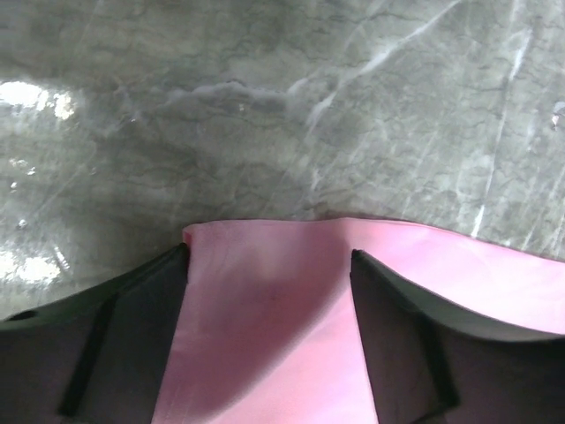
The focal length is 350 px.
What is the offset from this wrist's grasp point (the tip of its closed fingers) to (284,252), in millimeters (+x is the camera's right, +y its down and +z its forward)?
(8, 1, 20)

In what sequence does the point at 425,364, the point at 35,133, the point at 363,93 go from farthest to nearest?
the point at 363,93 → the point at 35,133 → the point at 425,364

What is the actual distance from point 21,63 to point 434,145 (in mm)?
194

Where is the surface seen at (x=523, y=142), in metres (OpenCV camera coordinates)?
(0.162, -0.048, 0.229)

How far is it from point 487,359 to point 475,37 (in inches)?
7.89

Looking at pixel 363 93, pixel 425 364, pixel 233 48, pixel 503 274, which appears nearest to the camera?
pixel 425 364

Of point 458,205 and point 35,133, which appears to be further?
point 458,205

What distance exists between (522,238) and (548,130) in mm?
78

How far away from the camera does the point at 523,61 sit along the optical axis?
21.1 cm

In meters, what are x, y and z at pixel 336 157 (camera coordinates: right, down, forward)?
(0.028, -0.028, 0.173)

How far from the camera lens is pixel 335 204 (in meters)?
0.18

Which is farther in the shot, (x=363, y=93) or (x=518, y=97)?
(x=518, y=97)

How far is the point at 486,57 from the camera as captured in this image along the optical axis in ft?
0.65

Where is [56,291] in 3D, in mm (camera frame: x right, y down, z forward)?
(-89, 31, 135)

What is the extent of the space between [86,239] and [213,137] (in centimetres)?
6.5

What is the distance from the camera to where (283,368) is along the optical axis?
0.18 metres

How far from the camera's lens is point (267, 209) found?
0.539 feet

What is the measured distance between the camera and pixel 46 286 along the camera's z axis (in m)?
0.13

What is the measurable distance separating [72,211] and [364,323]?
4.61 inches

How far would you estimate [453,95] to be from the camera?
195 mm

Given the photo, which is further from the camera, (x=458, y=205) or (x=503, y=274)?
(x=503, y=274)

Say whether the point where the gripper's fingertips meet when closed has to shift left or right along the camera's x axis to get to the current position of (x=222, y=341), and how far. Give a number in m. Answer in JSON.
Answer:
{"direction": "left", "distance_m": 0.022}

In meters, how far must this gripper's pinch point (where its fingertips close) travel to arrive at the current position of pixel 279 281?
0.03

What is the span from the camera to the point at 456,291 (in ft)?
0.77

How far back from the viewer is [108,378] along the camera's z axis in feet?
0.27

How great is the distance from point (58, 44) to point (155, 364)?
11.4 cm

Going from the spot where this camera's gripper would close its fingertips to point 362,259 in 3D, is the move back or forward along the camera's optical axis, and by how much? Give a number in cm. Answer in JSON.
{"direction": "back", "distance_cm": 1.9}
